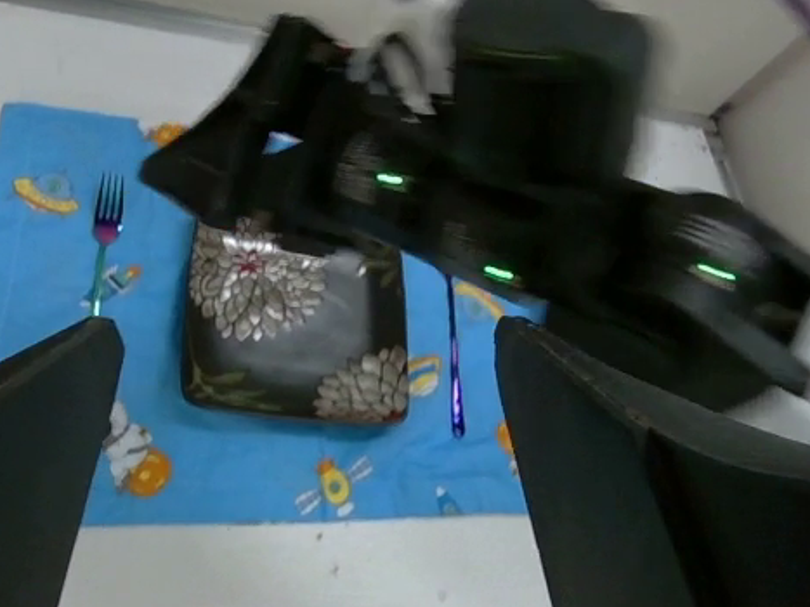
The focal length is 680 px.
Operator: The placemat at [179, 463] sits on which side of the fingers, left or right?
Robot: left
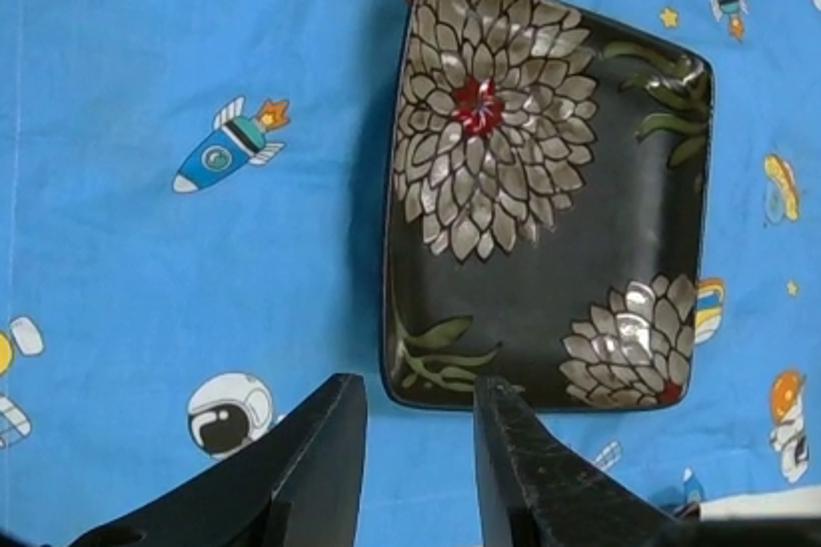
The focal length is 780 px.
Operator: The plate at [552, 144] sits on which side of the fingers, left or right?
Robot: right
